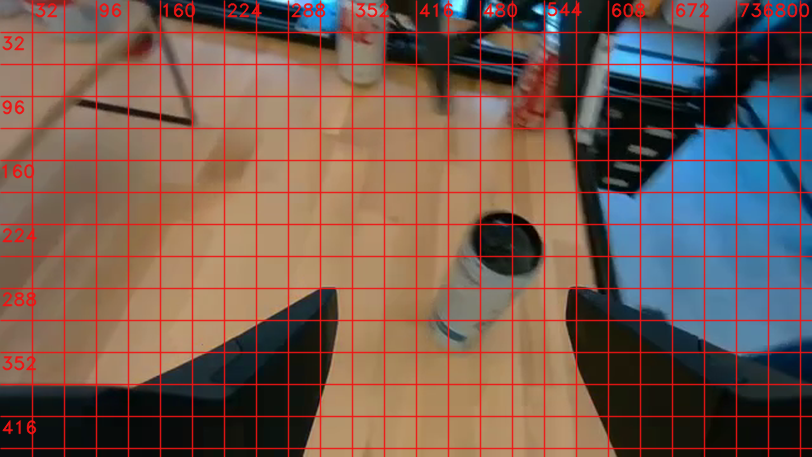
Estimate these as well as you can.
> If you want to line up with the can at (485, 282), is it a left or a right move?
Hmm, right.
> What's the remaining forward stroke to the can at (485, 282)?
16.1 centimetres or so.
